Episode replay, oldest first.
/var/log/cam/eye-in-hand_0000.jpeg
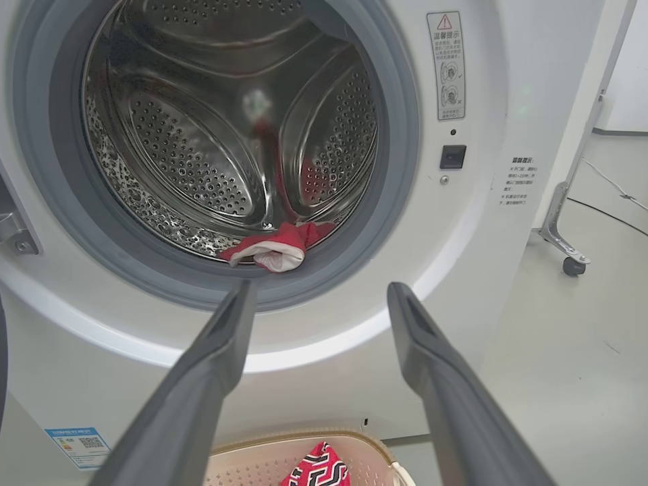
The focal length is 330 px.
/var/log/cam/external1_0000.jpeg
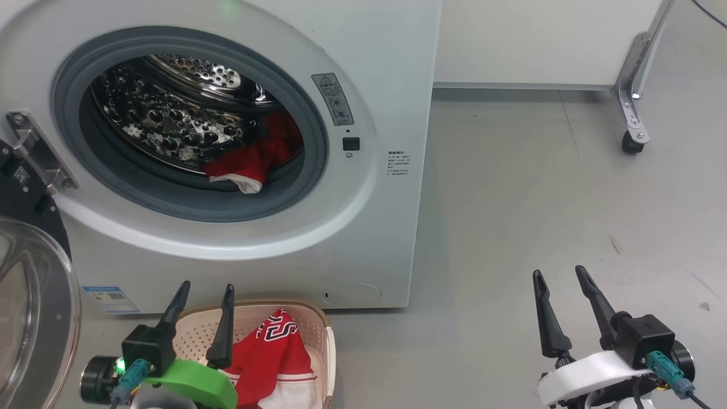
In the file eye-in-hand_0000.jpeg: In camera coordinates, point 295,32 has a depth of 308 mm.
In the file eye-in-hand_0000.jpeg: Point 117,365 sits 381 mm from the camera.
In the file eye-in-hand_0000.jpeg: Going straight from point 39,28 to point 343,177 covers 267 mm.
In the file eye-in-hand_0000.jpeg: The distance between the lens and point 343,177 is 349 mm.
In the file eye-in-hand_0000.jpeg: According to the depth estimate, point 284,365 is 395 mm from the camera.
